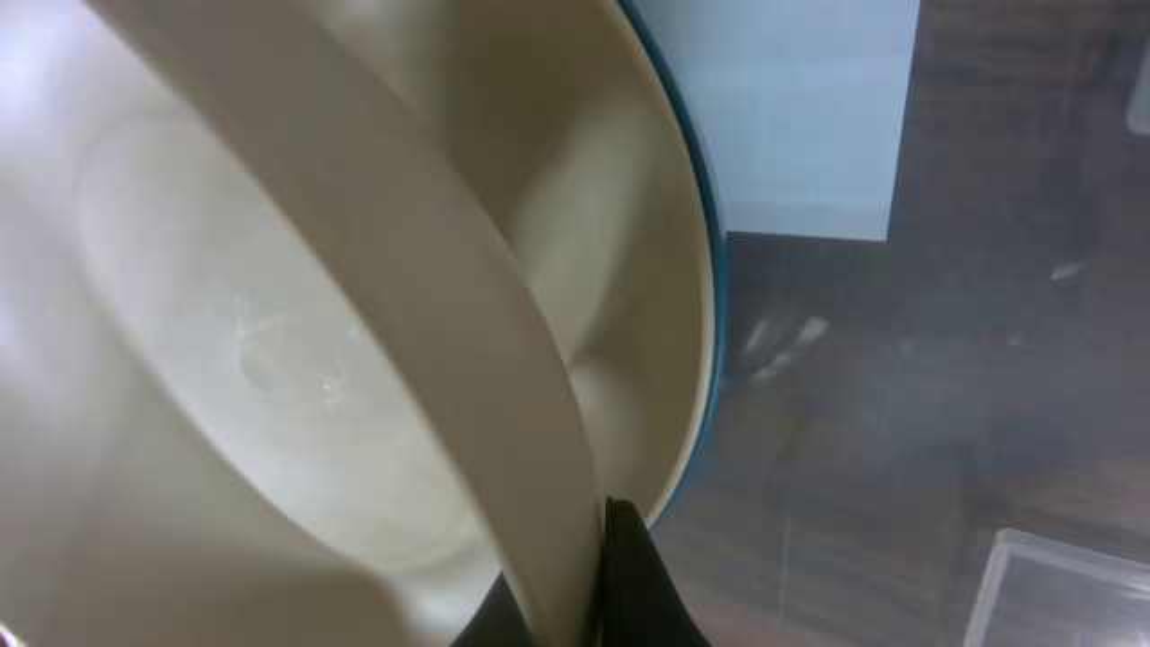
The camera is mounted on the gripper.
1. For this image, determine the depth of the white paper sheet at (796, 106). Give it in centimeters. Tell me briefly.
I'd say 14.9 centimeters.
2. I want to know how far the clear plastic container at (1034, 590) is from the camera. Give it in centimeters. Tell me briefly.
It's 15.7 centimeters away.
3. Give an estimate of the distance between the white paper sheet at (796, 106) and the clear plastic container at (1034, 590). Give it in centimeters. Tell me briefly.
Roughly 14.5 centimeters.
